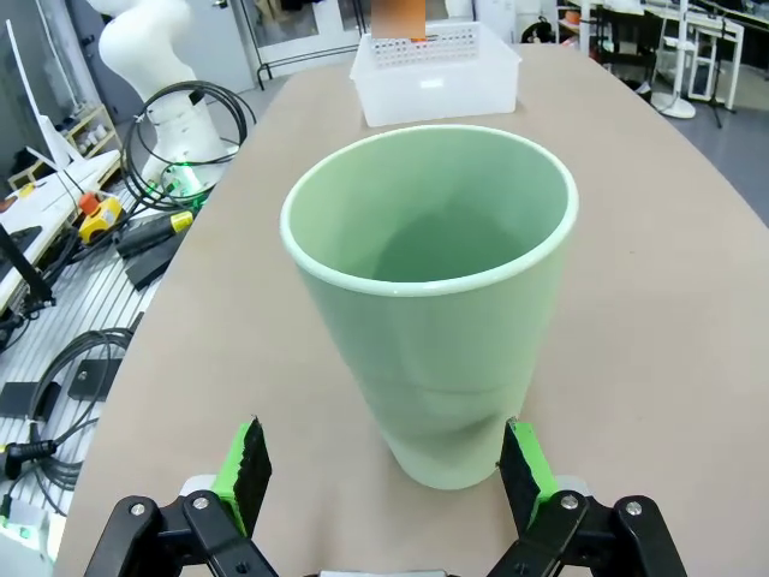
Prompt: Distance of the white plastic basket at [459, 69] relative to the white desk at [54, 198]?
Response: 39.1 in.

